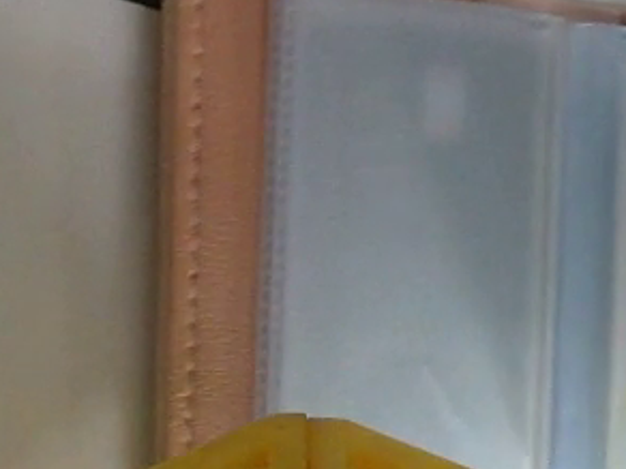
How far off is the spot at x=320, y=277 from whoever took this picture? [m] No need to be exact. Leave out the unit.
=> 0.11
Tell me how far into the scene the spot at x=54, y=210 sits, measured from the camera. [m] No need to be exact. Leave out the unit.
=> 0.10
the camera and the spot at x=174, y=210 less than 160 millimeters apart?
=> yes
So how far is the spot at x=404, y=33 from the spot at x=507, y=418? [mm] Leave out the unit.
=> 66
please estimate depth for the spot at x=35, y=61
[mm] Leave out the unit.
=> 94
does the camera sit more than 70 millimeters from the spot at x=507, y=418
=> yes
